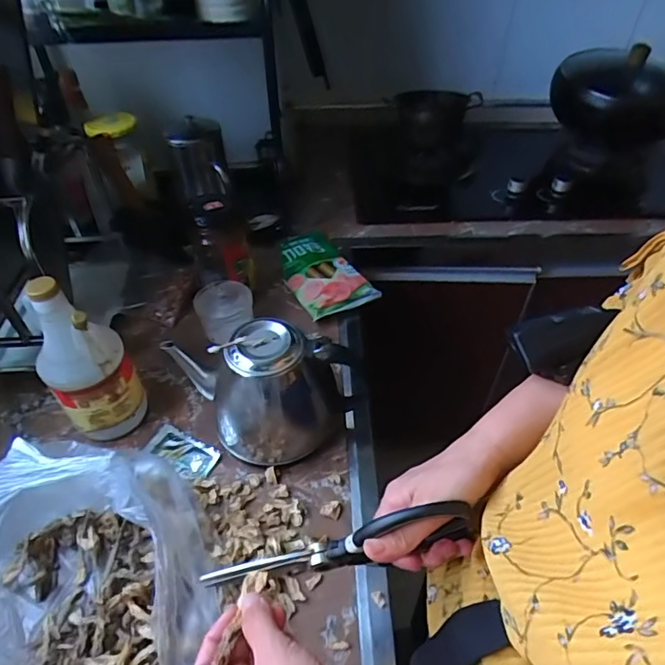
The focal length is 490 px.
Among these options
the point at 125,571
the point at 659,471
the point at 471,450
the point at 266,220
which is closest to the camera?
the point at 659,471

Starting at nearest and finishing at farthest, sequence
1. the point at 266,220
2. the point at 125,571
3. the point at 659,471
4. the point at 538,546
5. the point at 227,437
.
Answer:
the point at 659,471 < the point at 538,546 < the point at 125,571 < the point at 227,437 < the point at 266,220

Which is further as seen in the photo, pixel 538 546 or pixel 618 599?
pixel 538 546

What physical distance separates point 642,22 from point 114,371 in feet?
4.415

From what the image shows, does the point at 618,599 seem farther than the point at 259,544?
No

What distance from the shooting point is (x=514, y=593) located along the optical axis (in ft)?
0.820

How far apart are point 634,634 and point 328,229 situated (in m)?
0.789

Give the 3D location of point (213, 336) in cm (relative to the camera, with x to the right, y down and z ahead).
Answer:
(-17.2, 0.5, 70.3)

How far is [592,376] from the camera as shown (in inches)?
10.36

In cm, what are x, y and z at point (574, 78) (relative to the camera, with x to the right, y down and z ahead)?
(53.4, -55.9, 107.0)

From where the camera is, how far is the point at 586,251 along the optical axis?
3.003 ft

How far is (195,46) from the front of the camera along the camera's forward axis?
66.5 cm

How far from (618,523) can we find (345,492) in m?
0.359

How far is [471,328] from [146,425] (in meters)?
0.678

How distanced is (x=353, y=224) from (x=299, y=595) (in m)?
0.646

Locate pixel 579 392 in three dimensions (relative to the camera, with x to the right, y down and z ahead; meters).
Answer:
(0.137, 0.033, 0.269)

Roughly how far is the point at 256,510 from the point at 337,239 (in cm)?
51.4

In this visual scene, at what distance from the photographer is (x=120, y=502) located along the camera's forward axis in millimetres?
401

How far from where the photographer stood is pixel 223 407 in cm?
57.2

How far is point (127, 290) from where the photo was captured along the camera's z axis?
0.748 metres

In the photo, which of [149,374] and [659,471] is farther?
[149,374]

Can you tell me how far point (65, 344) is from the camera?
0.498m

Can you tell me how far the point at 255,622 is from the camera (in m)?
0.299
